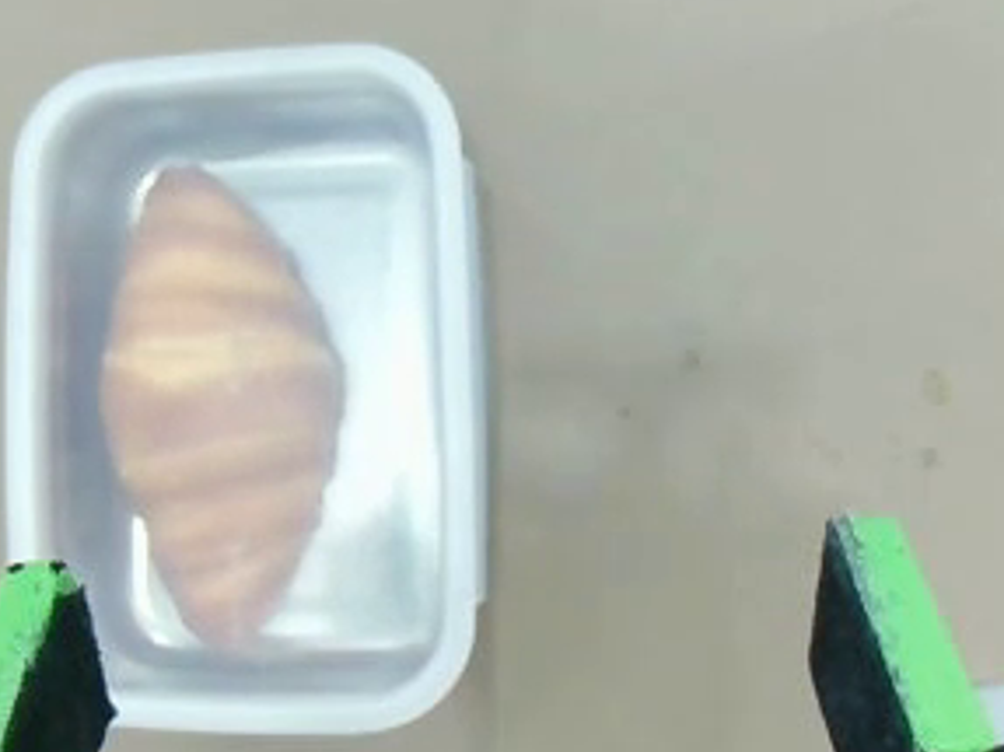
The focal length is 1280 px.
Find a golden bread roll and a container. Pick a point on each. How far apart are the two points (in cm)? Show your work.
Golden bread roll: at (218, 372), depth ~ 35.7 cm
Container: at (337, 145), depth ~ 40.2 cm
Offset in the image plane ~ 7.5 cm
Depth offset = 40.2 - 35.7 = 4.5 cm
Distance = sqrt(offset in the image plane**2 + depth offset**2) = sqrt(7.5**2 + 4.5**2) = 8.7 cm
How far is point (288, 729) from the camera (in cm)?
34.4
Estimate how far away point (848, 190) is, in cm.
39.0
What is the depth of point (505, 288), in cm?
40.0
